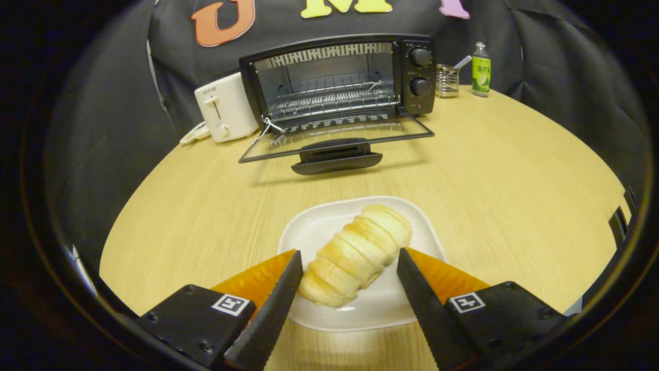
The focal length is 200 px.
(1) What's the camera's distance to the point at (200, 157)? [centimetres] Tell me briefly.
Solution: It's 38.1 cm away.
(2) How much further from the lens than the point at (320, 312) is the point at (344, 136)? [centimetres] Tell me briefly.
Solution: 19.3 cm farther.
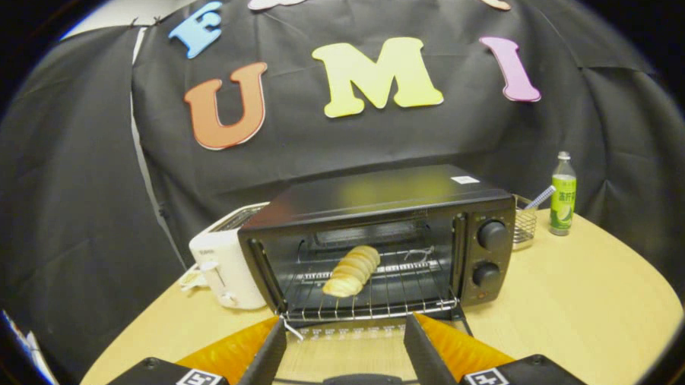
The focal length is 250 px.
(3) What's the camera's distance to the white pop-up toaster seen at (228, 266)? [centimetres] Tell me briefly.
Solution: It's 32.8 cm away.
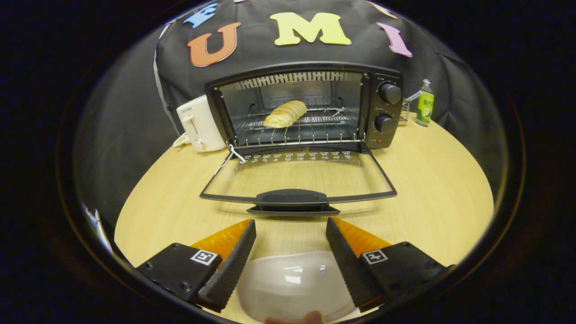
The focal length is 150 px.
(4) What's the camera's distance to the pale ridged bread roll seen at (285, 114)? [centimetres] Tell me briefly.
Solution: It's 22.5 cm away.
